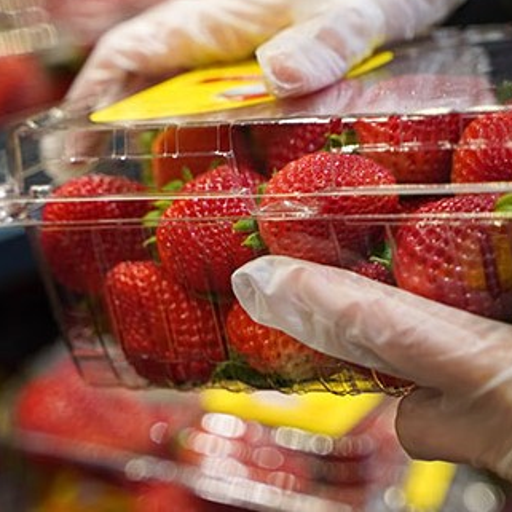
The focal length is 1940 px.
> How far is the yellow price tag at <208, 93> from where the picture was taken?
46.0 centimeters
